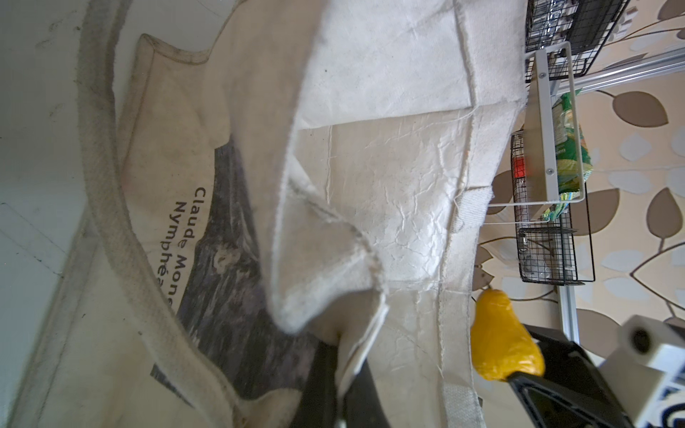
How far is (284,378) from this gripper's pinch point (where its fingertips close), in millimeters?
44

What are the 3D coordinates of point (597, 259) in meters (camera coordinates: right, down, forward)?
(0.665, 0.102, 0.608)

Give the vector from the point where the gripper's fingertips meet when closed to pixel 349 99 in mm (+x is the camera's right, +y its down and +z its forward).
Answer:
(12, -136, 94)

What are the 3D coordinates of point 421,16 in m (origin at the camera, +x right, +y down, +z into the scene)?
(0.047, -0.101, 0.130)

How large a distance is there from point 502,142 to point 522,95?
3.2cm

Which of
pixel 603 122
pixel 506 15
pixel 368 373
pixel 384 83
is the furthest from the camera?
pixel 603 122

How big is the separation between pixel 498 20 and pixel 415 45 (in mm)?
44

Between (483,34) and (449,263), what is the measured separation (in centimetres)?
16.6

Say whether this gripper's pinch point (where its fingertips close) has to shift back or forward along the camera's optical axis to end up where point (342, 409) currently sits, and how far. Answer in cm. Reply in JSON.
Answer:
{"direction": "back", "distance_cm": 3.1}

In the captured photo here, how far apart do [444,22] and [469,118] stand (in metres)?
0.07

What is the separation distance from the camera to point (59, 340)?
0.574 ft

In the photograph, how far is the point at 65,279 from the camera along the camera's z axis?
179 millimetres

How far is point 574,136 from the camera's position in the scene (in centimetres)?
31.3

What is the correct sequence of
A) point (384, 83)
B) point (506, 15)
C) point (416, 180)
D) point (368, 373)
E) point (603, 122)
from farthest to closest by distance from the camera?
1. point (603, 122)
2. point (416, 180)
3. point (384, 83)
4. point (506, 15)
5. point (368, 373)

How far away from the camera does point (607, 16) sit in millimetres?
296

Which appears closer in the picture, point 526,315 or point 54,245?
point 54,245

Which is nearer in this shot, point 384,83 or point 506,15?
point 506,15

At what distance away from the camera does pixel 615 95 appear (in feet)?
2.03

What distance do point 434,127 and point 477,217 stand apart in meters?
0.08

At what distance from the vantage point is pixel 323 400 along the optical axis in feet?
0.21

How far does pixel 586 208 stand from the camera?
623 millimetres

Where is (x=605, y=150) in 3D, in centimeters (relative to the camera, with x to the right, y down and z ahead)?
(69.9, -16.0, 61.9)

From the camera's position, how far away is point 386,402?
21.0 centimetres

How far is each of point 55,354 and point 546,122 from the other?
1.810 ft

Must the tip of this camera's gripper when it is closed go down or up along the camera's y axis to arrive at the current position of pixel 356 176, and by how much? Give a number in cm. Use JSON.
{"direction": "up", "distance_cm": 8.7}

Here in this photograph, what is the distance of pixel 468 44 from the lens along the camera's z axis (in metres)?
0.14

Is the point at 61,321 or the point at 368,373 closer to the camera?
the point at 368,373
